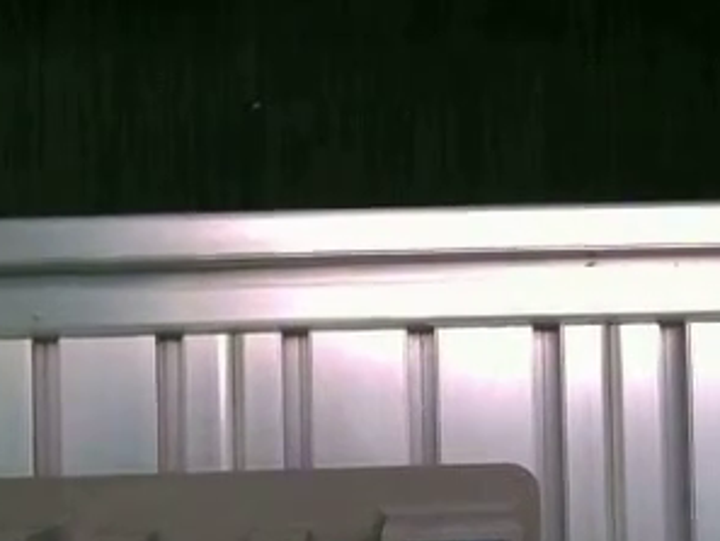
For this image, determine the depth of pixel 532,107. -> The camera is 111.0 centimetres from pixel 532,107.
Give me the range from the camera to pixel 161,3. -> About 116.3 centimetres from the camera.
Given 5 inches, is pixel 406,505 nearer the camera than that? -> no
